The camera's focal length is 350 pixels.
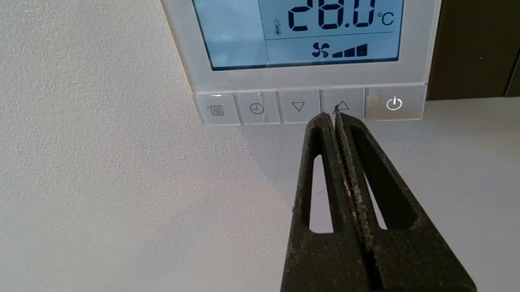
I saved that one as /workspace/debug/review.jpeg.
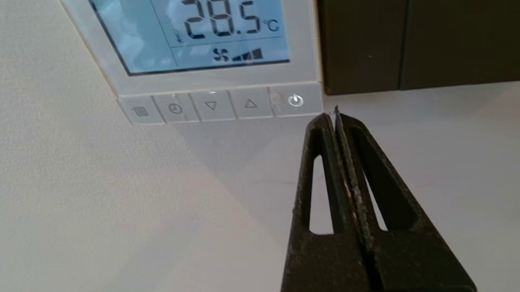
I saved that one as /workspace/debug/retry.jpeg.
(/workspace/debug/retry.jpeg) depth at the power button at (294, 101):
0.133 meters
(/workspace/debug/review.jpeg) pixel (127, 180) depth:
0.190 meters
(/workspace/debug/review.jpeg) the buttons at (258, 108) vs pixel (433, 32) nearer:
Pixel (433, 32)
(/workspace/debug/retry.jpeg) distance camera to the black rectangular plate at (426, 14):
0.110 meters
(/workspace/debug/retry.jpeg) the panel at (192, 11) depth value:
0.115 meters
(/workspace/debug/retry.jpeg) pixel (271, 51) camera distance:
0.121 meters
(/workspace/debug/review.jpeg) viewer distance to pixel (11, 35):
0.143 meters
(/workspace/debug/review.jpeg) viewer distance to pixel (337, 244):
0.076 meters
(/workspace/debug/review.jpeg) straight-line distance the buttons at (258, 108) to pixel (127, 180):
0.097 meters
